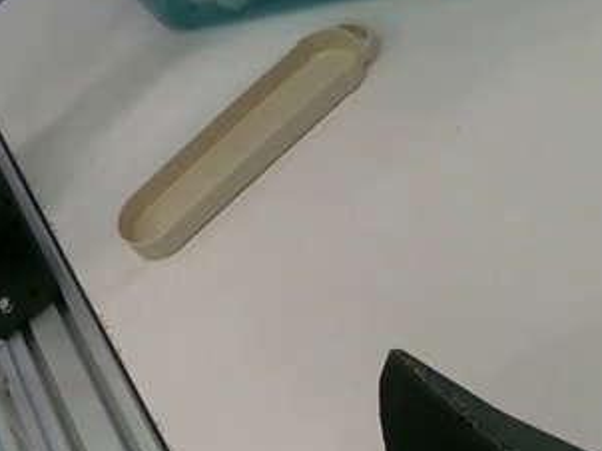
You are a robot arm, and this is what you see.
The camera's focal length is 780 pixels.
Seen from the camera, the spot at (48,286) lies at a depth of 50.3 cm.
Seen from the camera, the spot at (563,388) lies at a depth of 36.1 cm.
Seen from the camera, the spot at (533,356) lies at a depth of 37.4 cm.
